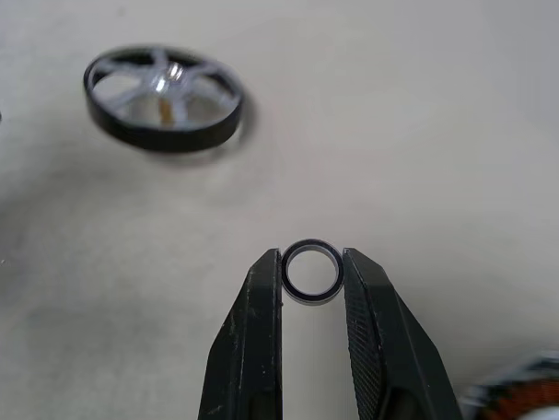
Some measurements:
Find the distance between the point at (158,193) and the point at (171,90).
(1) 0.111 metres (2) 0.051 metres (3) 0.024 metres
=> (2)
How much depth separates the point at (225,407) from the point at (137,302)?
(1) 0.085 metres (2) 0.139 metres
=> (1)
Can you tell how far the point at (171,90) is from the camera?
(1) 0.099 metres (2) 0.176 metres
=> (2)
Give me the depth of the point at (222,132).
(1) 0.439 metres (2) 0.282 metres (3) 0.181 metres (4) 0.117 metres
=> (3)
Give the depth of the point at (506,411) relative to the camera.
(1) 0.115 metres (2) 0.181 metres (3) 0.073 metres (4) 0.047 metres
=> (1)
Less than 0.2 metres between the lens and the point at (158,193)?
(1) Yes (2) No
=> (1)
